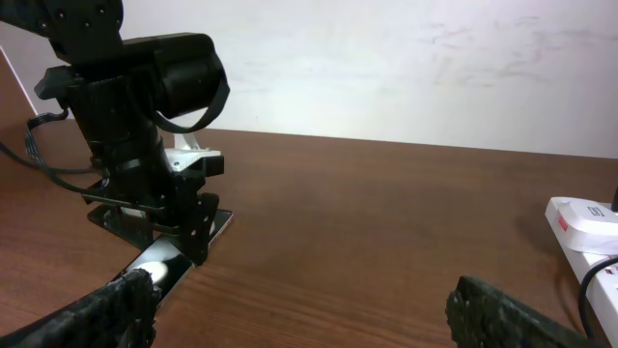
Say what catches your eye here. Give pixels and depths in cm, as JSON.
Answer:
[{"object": "plain white wall", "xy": [406, 67], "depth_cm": 54.5}]

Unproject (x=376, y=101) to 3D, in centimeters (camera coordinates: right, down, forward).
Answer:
(13.1, -13.5, 58.7)

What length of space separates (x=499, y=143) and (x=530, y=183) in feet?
0.40

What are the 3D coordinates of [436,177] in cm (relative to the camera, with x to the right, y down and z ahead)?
(20.4, 0.7, 48.7)

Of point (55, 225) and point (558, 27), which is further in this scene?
point (558, 27)

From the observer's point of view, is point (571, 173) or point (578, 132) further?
point (578, 132)

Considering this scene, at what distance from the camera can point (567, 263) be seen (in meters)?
0.32

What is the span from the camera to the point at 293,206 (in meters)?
0.44

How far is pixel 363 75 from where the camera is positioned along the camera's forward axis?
57.3cm

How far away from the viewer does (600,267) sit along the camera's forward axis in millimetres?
273

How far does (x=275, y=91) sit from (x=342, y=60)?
0.15m

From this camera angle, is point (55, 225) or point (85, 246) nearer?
point (85, 246)

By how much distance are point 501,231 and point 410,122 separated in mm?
274

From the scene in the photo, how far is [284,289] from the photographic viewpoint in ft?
1.02

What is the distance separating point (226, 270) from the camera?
1.112ft

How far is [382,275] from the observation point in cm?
32.0

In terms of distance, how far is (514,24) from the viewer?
47.2 cm

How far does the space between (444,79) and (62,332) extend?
0.59 metres
